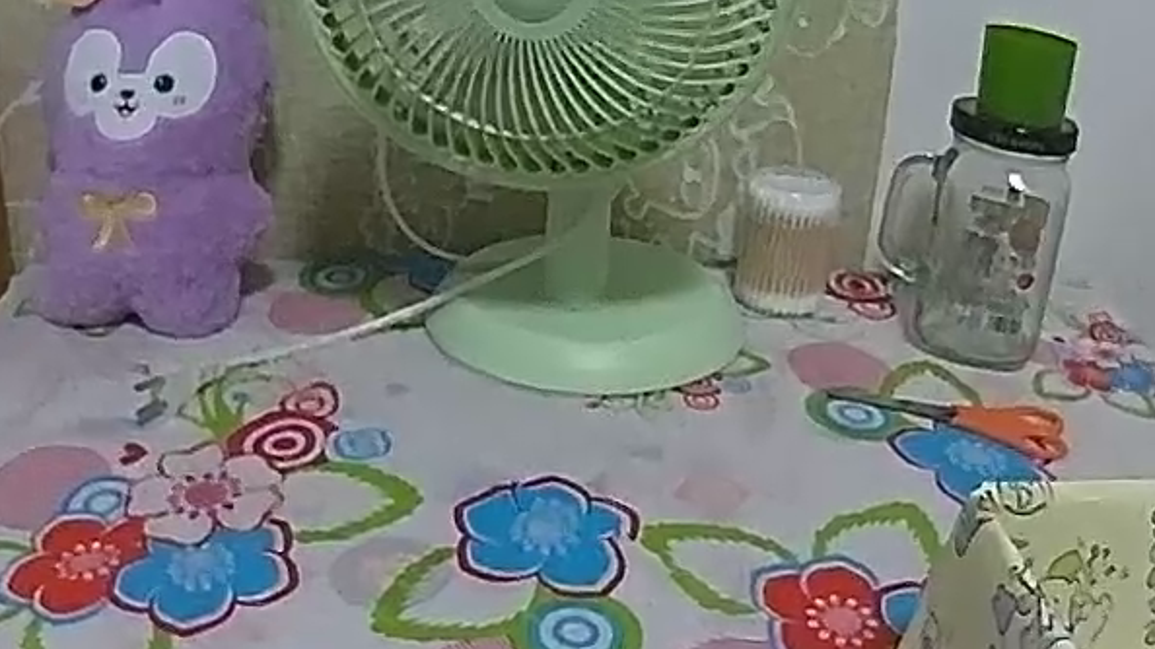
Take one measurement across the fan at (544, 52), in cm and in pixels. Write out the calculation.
Actual span ≈ 19.7 cm
Edge pixels: (323, 52), (772, 52)
Span in pixels = 772 − 323 = 449 px
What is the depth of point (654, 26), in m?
0.467
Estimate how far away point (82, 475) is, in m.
0.515
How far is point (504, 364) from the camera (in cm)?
60.8
